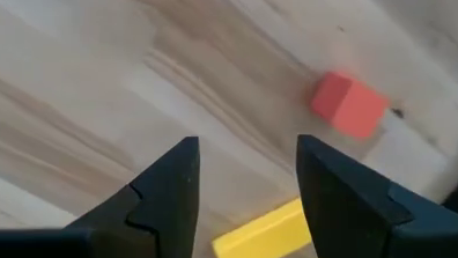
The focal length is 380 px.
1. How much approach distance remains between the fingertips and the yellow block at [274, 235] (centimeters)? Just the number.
10.9
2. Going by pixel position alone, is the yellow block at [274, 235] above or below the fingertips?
below
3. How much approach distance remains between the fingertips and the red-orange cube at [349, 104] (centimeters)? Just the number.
10.9
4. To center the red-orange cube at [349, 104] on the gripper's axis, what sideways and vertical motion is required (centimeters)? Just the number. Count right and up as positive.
6.8, -3.2
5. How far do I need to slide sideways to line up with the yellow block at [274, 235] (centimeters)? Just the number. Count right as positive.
2.9
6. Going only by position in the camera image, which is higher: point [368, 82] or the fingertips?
point [368, 82]
